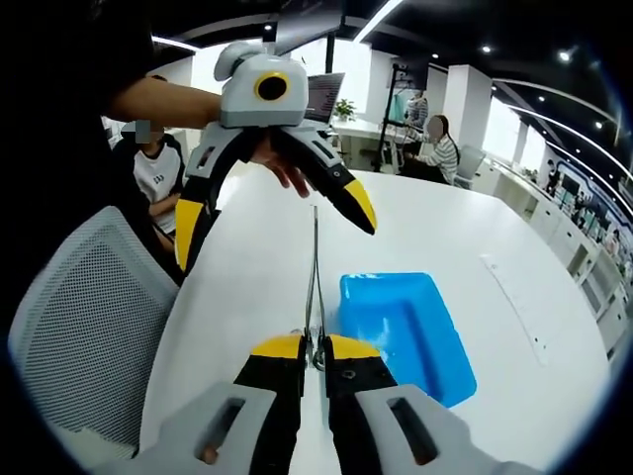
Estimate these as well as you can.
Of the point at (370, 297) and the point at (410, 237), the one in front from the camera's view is the point at (370, 297).
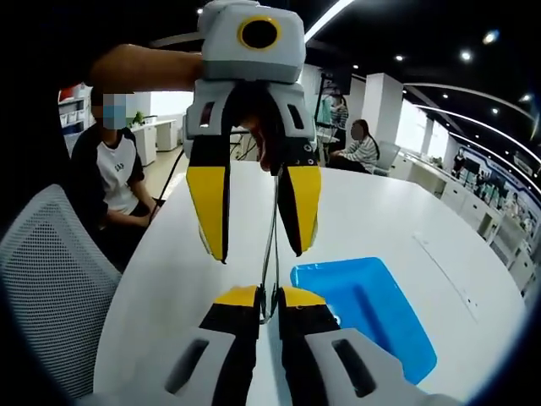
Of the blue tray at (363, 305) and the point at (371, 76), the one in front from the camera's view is the blue tray at (363, 305).
